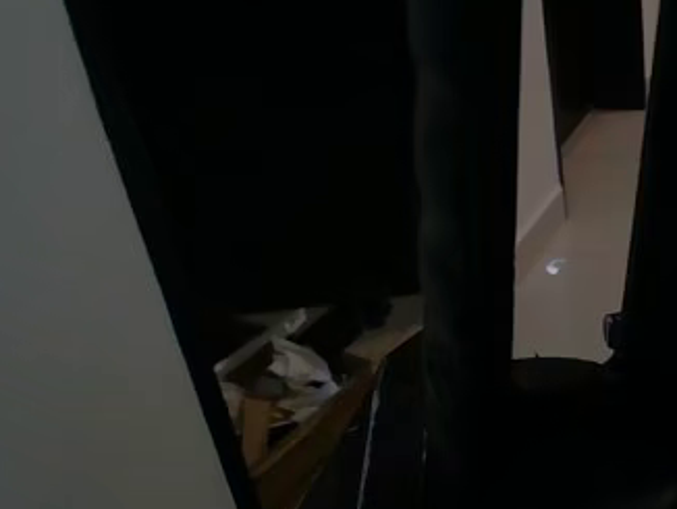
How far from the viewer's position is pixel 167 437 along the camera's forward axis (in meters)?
0.935

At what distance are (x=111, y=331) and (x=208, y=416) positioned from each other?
17.8 centimetres

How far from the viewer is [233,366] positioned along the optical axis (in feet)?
4.218

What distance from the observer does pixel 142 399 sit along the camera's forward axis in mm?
903

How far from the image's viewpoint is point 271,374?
1.226m

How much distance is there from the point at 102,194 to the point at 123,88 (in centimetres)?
10.3

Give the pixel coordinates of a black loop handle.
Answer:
(597, 125)

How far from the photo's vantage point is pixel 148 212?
2.873ft

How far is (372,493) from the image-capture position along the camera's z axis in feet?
0.240

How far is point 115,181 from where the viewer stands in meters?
0.838

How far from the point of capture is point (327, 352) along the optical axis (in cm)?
126.8

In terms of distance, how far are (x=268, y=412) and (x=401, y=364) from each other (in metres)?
1.130

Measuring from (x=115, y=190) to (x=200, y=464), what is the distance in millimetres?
330

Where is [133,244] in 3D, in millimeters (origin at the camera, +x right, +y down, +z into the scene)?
(-199, -13, 869)

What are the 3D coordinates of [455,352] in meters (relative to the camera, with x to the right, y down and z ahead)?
(0.009, 0.008, 0.067)
